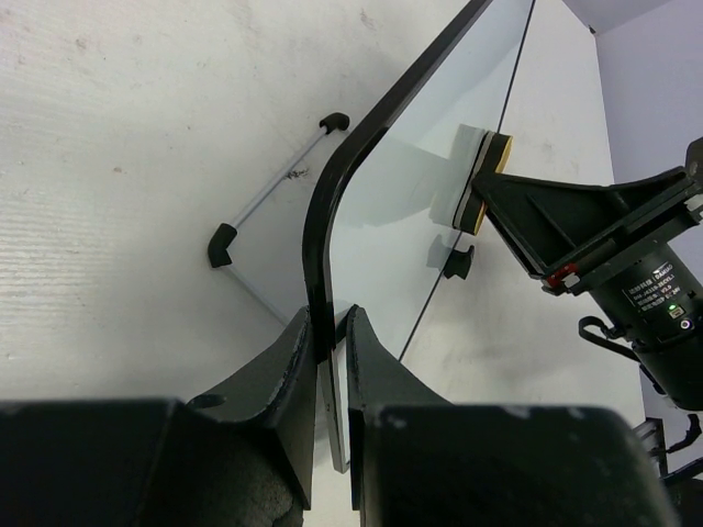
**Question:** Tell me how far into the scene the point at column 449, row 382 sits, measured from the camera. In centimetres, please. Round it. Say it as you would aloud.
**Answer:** thirty-eight centimetres

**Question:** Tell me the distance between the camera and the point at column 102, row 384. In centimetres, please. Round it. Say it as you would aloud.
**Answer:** twenty centimetres

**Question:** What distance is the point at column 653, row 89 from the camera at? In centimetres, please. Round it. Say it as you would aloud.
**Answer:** seventy-six centimetres

